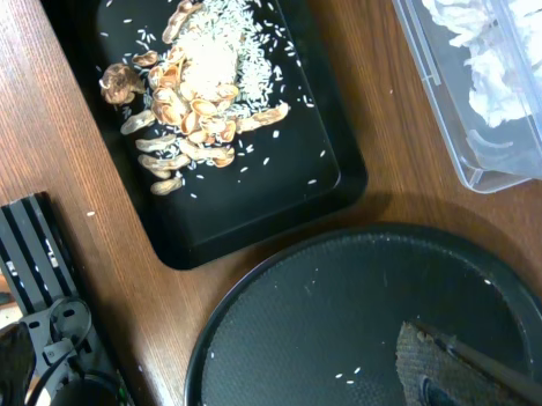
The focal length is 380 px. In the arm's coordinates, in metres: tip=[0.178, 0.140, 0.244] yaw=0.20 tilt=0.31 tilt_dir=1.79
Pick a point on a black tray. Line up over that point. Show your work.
Black tray: at (242, 212)
Going straight down, the gripper lands at: (218, 203)
Offset right in the image ≈ 0.021 m
Offset up in the image ≈ -0.007 m
Image right, in the arm's axes = (cos(yaw), sin(yaw)) = (cos(0.20), sin(0.20)) = (0.980, 0.199)
Image up, in the arm's axes = (-sin(yaw), cos(yaw)) = (-0.199, 0.980)
Move = offset right × image right + offset up × image up = 0.021 × (0.980, 0.199) + (-0.007) × (-0.199, 0.980) = (0.022, -0.003) m
New position = tip + move = (0.178, 0.140) + (0.022, -0.003) = (0.200, 0.137) m
Length of the move = √(0.022² + (-0.003)²) = 0.022 m
Lined up before moving (within 0.02 m)? 0.022 ≥ 0.02, so no
